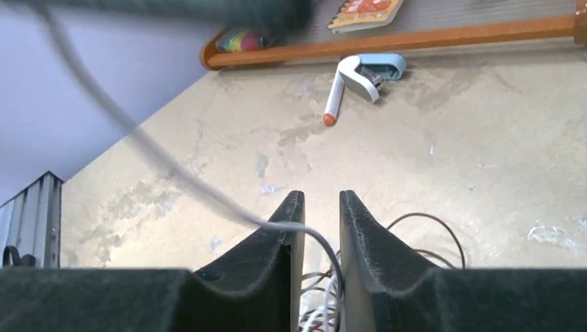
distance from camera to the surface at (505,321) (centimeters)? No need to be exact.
3 cm
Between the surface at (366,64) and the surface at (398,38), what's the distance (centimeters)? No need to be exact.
4 cm
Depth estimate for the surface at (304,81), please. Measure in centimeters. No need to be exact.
49 cm
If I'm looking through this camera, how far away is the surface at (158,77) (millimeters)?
679 mm
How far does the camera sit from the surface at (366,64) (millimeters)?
419 mm
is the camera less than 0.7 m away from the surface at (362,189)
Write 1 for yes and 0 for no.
1
